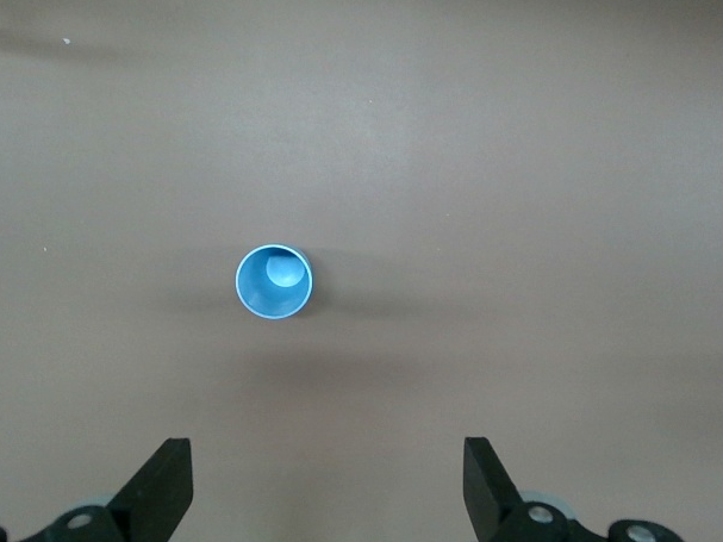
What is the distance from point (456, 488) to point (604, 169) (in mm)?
469

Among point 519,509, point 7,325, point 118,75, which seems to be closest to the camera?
point 519,509

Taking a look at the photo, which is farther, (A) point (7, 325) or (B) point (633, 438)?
(B) point (633, 438)

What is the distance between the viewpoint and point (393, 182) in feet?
1.85

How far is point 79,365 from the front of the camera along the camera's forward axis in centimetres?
58.7

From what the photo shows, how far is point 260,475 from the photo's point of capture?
62.8 centimetres

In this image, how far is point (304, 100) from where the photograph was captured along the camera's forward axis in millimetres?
540

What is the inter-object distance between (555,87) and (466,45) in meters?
0.12

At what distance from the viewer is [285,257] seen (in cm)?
57.3

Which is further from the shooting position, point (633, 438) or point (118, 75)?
point (633, 438)

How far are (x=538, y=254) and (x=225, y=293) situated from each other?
0.40 meters

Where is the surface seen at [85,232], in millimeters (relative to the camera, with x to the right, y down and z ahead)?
(-337, -46, 557)

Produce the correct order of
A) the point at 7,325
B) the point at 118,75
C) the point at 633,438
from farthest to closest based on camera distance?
the point at 633,438
the point at 7,325
the point at 118,75

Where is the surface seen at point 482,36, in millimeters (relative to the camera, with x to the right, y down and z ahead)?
(141, -273, 535)

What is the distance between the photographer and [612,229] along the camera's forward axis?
23.08 inches

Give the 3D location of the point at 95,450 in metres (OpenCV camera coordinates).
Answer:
(-0.356, 0.241, 0.610)

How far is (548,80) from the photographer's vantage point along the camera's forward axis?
1.798 feet

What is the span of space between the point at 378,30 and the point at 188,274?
36.9cm

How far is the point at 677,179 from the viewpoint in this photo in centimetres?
57.8

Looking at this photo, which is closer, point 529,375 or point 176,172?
point 176,172

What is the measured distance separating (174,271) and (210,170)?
132 mm

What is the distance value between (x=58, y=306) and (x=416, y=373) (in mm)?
463

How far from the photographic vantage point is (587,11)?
0.54m
